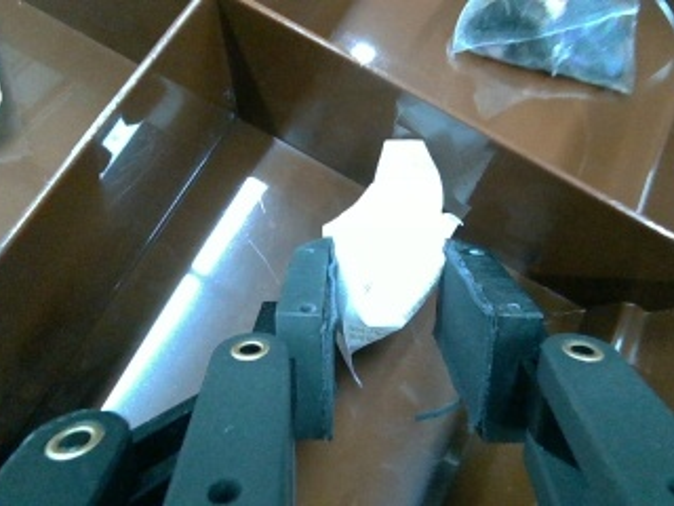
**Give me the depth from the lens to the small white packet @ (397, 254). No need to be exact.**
around 10cm

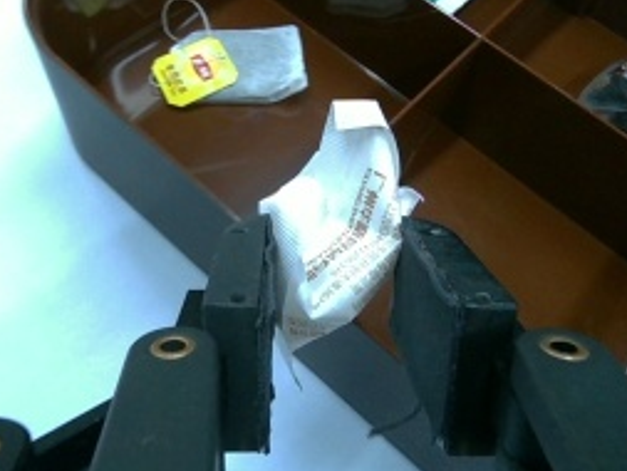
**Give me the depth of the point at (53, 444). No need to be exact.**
around 6cm

